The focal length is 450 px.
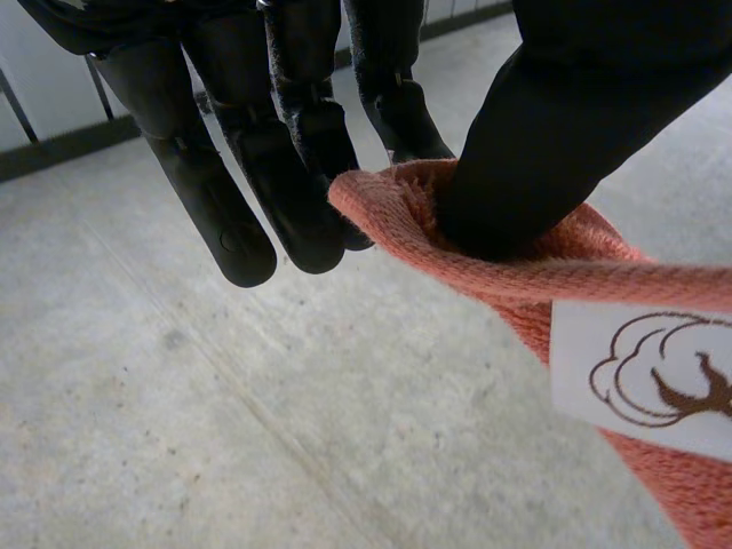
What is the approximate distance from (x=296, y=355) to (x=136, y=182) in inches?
27.25

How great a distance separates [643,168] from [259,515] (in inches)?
56.21

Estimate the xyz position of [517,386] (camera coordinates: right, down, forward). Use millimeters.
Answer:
(281, 201, 837)

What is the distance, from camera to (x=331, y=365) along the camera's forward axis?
2.763 ft

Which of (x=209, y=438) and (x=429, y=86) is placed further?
(x=429, y=86)

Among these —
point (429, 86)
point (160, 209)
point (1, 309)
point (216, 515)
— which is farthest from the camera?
point (429, 86)

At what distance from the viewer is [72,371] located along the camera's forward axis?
2.609 ft

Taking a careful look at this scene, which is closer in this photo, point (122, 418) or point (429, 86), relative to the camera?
point (122, 418)

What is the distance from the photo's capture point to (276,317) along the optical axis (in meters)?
0.91

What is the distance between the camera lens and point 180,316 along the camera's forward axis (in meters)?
0.89

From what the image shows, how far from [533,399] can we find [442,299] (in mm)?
276

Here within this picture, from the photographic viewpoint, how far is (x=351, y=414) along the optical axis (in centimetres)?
77.7

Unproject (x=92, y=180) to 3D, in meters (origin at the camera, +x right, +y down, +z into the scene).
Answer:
(-0.716, -0.256, 1.159)

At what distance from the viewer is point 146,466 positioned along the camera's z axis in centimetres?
69.5

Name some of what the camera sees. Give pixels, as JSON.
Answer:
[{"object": "white label", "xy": [641, 379]}]

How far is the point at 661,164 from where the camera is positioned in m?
1.41

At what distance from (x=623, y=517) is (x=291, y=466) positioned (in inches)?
20.61

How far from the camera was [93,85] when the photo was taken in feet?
3.77
